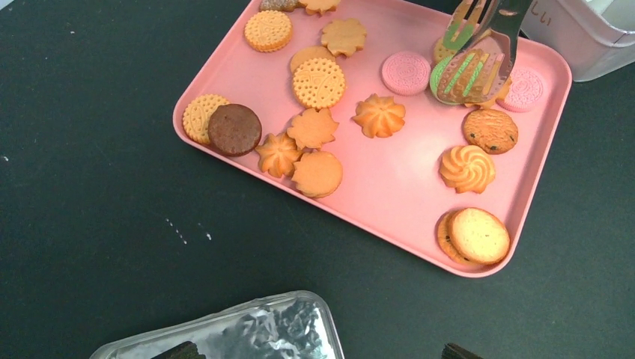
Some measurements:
1. Horizontally in the camera view, the space between the pale pink cookie seen at [406, 69] and the dark brown cookie seen at [234, 129] lies on which side of the pale pink cookie seen at [406, 69], left or right?
a. left
b. right
a
2. To approach the pale pink cookie seen at [406, 69] from the side away from the dark brown cookie seen at [234, 129], do I come in from the right or left, in the camera view?
a. left
b. right
b
